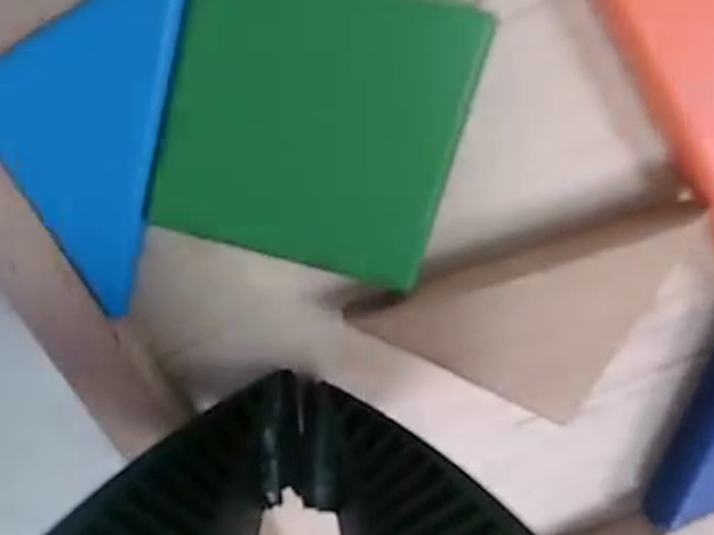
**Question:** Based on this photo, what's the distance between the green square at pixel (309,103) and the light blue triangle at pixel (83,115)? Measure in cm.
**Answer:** 3.1 cm.

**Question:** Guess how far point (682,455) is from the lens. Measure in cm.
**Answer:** 14.5 cm.

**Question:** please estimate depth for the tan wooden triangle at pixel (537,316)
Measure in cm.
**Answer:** 12.8 cm.

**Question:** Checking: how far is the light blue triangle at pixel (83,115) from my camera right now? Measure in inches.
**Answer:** 4.4 in.

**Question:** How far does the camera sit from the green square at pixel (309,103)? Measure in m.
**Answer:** 0.113 m.

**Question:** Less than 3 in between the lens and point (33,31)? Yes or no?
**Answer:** No.

